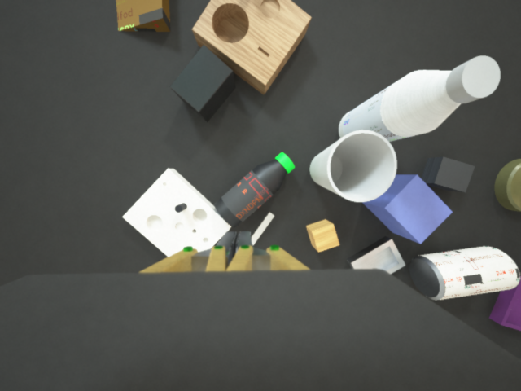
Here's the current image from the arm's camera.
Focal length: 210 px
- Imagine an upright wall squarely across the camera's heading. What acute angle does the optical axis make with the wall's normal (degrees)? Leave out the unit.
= 84
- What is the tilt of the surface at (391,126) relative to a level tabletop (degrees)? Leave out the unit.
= 90
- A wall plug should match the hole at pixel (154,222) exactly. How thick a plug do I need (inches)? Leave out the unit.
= 1
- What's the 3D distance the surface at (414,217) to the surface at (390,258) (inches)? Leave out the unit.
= 4
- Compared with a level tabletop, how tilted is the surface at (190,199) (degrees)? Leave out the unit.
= 0
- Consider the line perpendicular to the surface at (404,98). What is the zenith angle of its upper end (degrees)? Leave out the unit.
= 64
